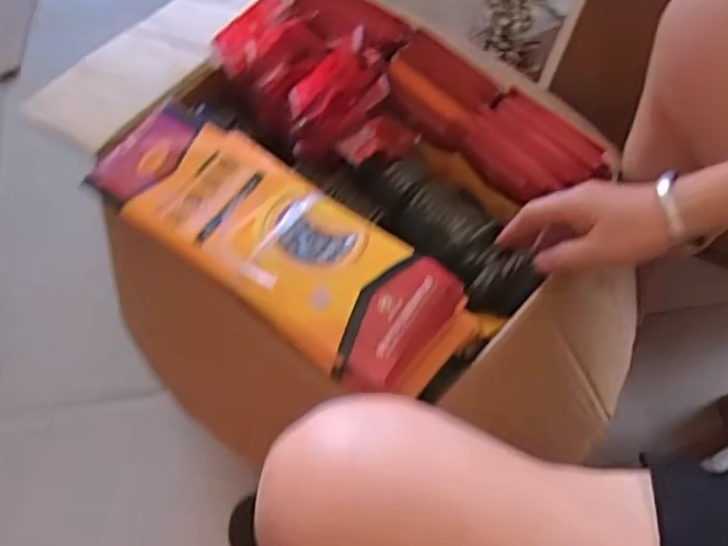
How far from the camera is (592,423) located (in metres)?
0.599

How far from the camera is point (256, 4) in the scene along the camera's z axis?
0.671 metres

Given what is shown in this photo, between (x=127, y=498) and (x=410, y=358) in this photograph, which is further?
(x=127, y=498)

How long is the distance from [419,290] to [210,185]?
194 mm

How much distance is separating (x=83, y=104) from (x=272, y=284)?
0.995 feet

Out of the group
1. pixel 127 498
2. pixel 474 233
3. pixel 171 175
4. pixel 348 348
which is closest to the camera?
pixel 348 348

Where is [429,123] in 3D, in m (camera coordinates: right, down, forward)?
(0.063, -0.142, 0.645)

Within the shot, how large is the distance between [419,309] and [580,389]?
0.180 m

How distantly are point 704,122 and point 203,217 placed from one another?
41.7cm

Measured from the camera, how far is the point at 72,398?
2.658 ft

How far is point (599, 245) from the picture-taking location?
0.487m

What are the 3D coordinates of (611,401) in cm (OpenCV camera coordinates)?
(22.5, 11.7, 61.6)

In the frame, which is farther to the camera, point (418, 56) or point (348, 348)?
point (418, 56)

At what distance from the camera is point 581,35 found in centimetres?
73.1

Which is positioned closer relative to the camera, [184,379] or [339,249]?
[339,249]

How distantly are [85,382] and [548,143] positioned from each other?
59.0 cm

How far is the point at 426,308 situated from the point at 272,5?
35.8 cm

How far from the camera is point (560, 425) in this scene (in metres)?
0.587

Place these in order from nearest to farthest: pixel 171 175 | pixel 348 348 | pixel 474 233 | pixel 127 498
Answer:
1. pixel 348 348
2. pixel 171 175
3. pixel 474 233
4. pixel 127 498

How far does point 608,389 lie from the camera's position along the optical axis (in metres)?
0.606

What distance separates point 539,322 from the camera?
1.857ft

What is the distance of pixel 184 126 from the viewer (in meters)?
0.596

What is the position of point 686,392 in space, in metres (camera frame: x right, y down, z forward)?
(0.409, 0.152, 0.858)
